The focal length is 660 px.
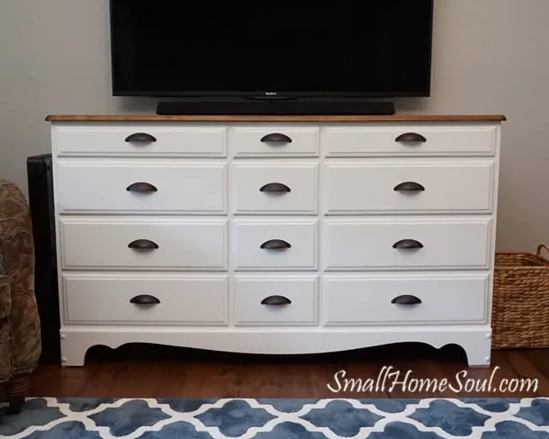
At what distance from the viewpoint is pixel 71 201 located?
2346mm

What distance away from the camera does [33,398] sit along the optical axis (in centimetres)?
216

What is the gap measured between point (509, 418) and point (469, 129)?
38.4 inches

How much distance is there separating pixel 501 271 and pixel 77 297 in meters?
1.60

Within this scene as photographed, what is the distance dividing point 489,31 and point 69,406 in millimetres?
2274

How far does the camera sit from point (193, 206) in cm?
235

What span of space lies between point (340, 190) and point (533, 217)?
1.19 m

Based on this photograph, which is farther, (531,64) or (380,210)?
(531,64)

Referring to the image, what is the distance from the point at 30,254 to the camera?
6.68 feet

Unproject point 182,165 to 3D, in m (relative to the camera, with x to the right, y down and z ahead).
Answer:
(-0.33, -0.19, 2.33)

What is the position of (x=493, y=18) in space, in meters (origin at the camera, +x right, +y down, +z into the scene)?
(0.95, -0.88, 2.88)

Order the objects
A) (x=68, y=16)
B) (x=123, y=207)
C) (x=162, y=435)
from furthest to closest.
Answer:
(x=68, y=16) > (x=123, y=207) > (x=162, y=435)

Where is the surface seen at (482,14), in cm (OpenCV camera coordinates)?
(91, -89, 288)

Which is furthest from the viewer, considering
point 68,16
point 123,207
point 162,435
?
point 68,16

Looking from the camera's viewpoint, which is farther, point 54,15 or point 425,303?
point 54,15

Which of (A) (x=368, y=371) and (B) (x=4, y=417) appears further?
(A) (x=368, y=371)

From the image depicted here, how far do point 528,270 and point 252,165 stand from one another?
117 cm

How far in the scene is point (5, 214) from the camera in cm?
198

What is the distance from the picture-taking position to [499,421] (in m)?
1.98

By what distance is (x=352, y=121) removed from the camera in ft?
7.58

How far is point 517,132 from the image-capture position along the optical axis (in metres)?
2.97

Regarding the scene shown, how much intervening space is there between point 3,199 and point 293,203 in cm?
95

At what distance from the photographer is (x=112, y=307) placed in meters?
2.41
